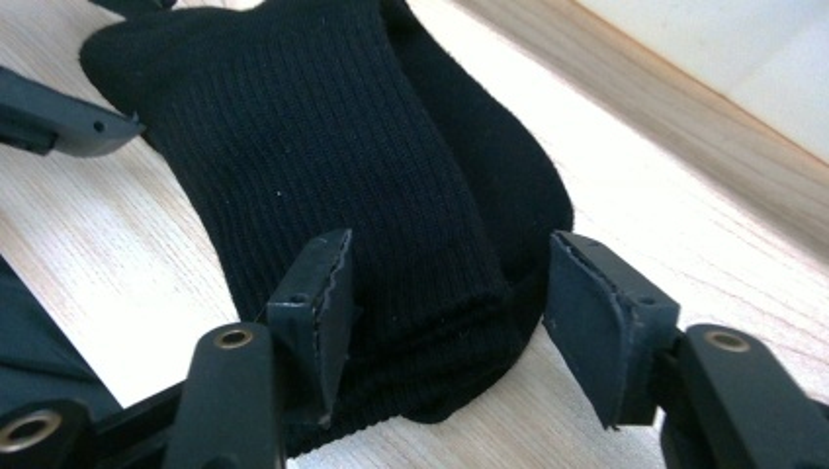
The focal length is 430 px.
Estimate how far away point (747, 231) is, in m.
0.121
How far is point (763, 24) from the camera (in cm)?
9.8
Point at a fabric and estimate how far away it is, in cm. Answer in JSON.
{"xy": [305, 104], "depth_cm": 10.7}
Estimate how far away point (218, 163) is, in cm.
11.3
